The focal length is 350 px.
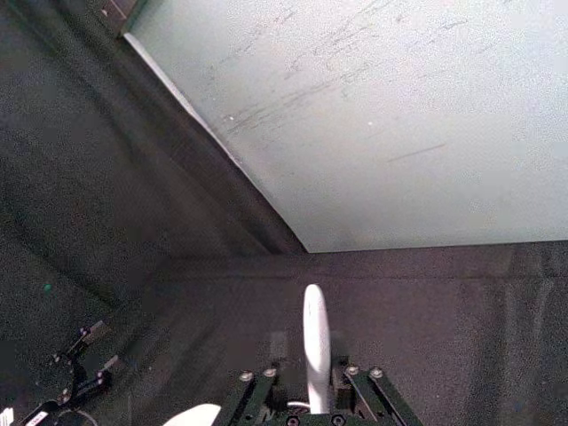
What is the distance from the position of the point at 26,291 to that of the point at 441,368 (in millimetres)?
868

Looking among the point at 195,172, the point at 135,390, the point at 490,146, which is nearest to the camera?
the point at 135,390

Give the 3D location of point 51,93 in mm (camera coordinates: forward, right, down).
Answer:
(782, -523, -272)

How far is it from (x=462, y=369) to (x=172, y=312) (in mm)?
531

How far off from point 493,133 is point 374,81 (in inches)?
8.50

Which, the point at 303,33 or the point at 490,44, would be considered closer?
the point at 490,44

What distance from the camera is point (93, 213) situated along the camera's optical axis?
85.6cm

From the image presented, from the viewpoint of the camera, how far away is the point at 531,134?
544 millimetres

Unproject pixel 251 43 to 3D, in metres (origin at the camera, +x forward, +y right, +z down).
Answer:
(0.677, -0.062, -0.331)

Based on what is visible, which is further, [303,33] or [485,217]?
[485,217]

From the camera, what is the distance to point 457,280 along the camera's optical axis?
333 mm

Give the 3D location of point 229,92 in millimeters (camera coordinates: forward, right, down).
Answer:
(799, -124, -278)

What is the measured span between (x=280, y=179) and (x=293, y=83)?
289 millimetres

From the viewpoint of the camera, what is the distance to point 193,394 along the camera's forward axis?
17.82 inches

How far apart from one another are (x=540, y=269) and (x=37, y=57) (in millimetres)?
973

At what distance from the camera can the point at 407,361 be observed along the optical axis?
0.310 meters

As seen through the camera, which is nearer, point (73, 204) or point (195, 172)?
point (73, 204)

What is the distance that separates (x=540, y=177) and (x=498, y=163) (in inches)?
2.68

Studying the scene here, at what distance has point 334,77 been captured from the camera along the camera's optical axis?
0.642 m

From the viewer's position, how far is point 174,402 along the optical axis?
1.519ft

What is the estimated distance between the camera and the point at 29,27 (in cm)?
75.0

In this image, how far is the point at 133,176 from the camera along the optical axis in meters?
0.888

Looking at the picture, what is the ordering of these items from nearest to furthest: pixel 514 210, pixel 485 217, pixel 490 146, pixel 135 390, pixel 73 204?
pixel 135 390 → pixel 490 146 → pixel 514 210 → pixel 485 217 → pixel 73 204
